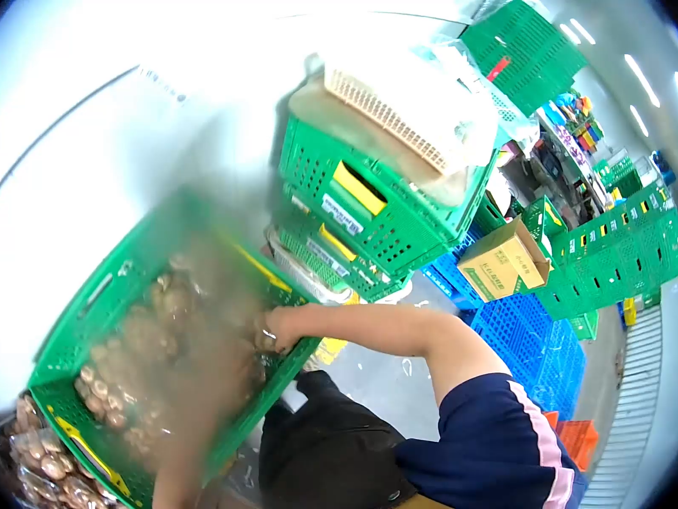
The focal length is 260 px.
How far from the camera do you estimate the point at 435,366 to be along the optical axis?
0.863ft

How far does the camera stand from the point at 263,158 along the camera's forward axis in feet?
2.10

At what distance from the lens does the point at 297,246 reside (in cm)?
105.1

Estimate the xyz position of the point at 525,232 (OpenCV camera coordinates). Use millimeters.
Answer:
(1012, -112, 1149)

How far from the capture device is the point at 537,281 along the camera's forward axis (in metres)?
1.13

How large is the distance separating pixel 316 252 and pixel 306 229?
0.275ft

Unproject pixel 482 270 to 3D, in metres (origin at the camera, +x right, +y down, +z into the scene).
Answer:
(0.833, 0.093, 1.349)

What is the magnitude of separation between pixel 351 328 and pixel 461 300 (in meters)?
1.43

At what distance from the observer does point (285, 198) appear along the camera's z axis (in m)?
0.66

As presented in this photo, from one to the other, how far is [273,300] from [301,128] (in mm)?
374

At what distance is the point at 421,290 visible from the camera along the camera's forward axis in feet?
5.64

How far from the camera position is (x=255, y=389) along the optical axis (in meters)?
0.47

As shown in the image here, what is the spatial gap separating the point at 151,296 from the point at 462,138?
0.81 metres

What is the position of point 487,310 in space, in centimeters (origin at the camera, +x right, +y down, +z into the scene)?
(99.2, 37.5, 151.0)

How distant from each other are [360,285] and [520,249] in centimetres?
98.5

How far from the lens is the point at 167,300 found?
1.598ft

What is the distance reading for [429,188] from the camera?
428 millimetres
